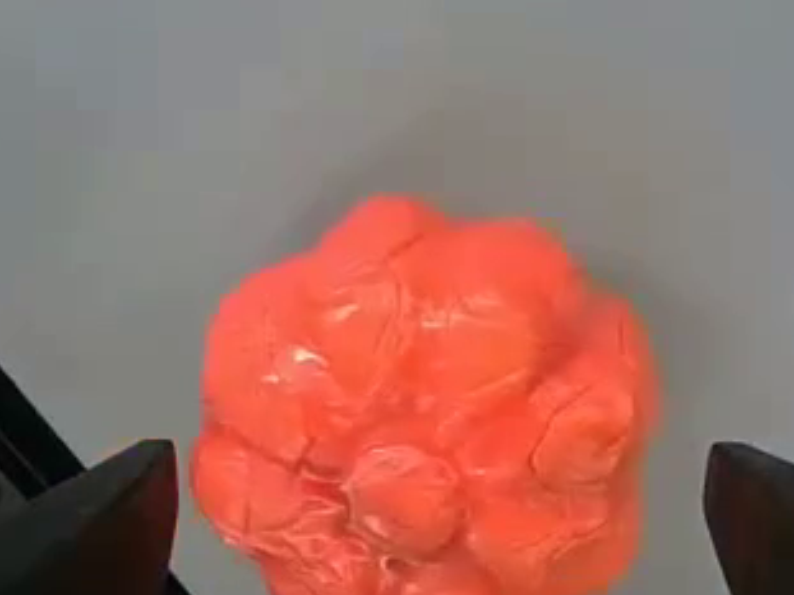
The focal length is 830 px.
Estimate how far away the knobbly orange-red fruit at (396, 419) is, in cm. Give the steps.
Actual span ≈ 6.7 cm
Edges: (199, 390), (641, 457)
Span in the image = √((641 - 199)² + (457 - 390)²) = 447 px
Depth = focal length × actual span / span in the image = 830 × 6.7 / 447 = 12.4 cm
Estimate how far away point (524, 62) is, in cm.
13.5
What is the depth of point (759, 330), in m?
0.15
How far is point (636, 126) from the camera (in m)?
0.14
